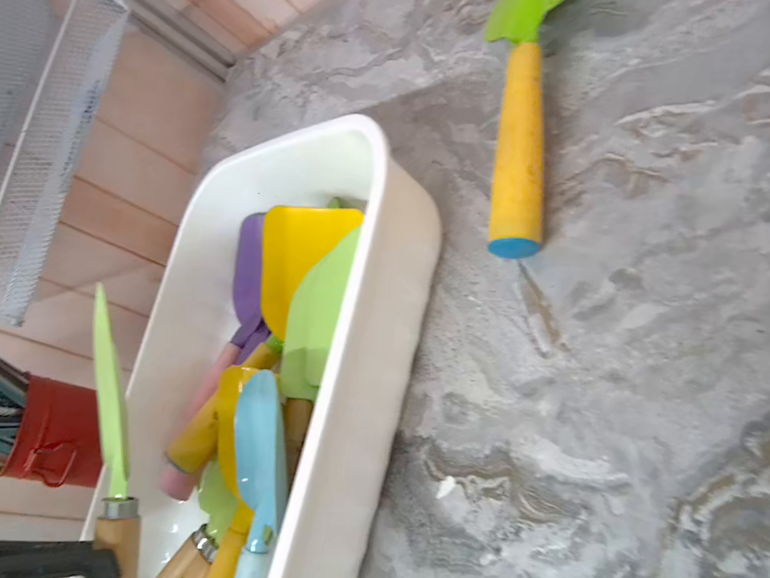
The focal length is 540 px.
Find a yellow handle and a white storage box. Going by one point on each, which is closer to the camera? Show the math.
Yellow handle: pixel (522, 131), depth ≈ 26.1 cm
White storage box: pixel (330, 160), depth ≈ 33.5 cm
Compare the depths: 26.1 < 33.5
Closer: yellow handle
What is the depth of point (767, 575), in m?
0.172
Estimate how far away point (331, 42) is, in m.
0.492
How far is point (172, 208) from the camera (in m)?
0.694
